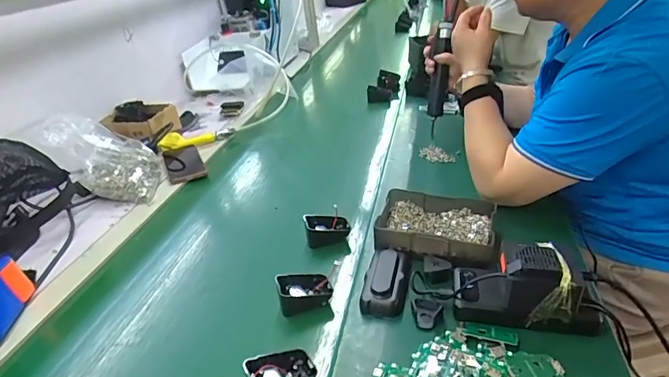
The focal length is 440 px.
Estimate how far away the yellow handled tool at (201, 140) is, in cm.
107.1
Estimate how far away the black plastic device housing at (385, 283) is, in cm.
56.8
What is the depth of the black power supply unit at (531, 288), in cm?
50.5
